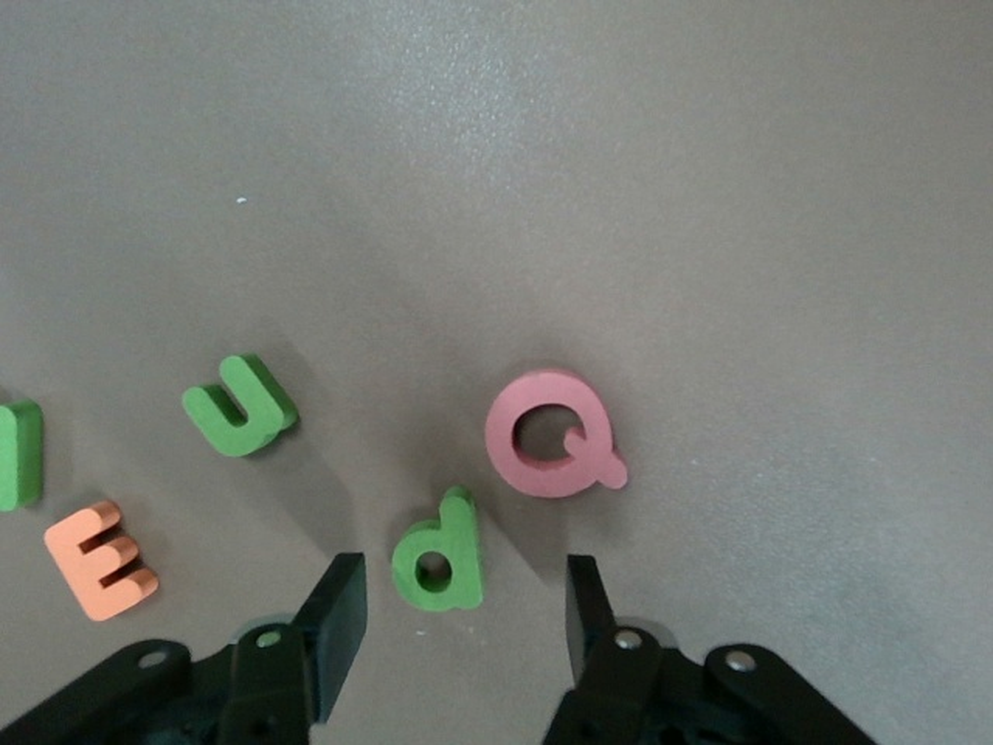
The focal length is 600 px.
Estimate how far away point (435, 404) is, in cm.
16.4
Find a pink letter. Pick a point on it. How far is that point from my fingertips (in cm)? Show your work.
Where the fingertips would meet: at (463, 606), depth ≈ 16.4 cm
Pink letter: at (591, 461), depth ≈ 15.3 cm
Forward = object depth - fingertip depth = 15.3 - 16.4 = -1.1 cm
Right of the fingertips ≈ 3.3 cm
Down from the fingertips ≈ -4.1 cm
Distance = √(forward² + right² + down²) = √((-1.1)² + 3.3² + (-4.1)²) = 5.4 cm
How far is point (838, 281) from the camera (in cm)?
14.8
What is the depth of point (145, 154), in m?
0.162
